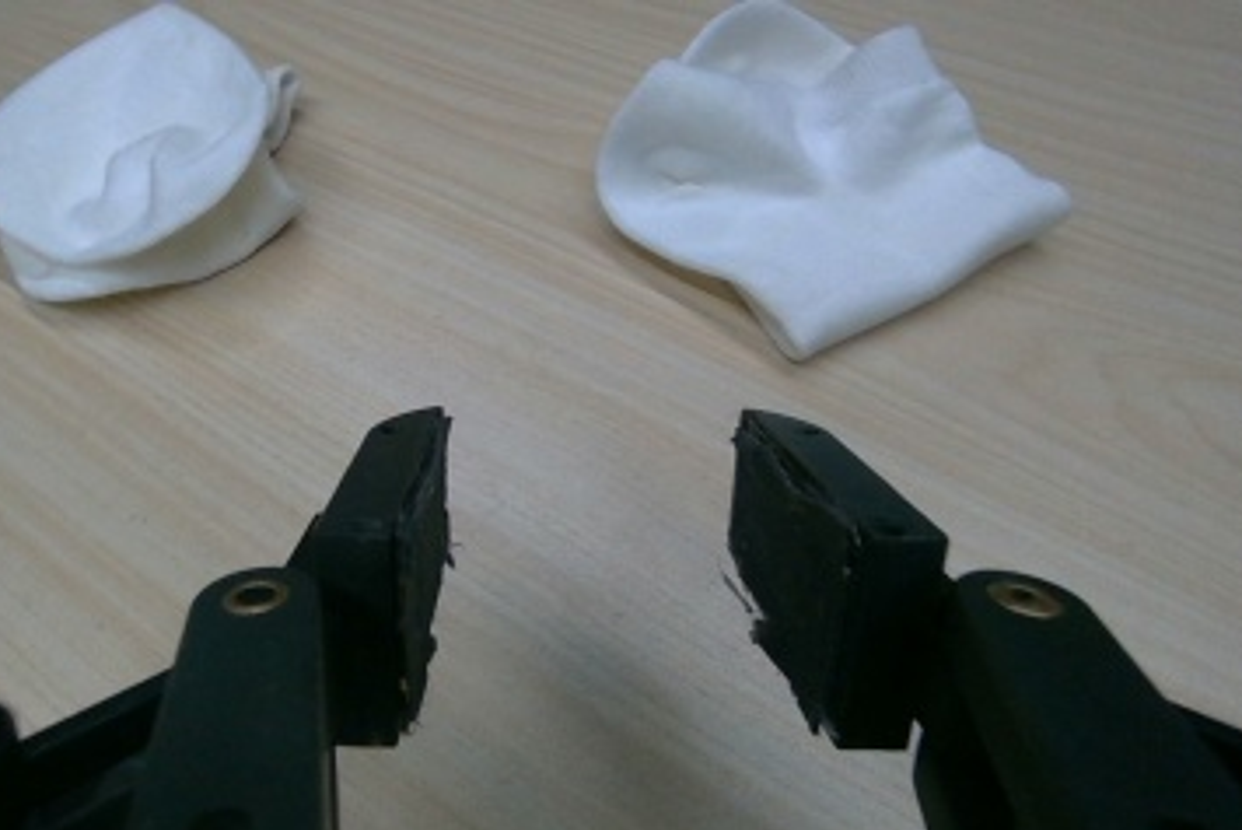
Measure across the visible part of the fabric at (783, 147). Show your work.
Physical span: about 8.8 cm
Edge pixels: (689, 47), (923, 298)
Apparent span = sqrt((923 - 689)^2 + (298 - 47)^2) = 343 px
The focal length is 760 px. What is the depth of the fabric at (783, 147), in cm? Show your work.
Depth = focal length * physical span / apparent span = 760 * 8.8 / 343 = 19.5 cm
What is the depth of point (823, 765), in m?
0.12
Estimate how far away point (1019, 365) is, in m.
0.17
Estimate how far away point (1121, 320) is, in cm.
17.4
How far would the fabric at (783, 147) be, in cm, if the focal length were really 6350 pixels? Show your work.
Depth = focal length * physical span / apparent span = 6350 * 8.8 / 343 = 162.9 cm
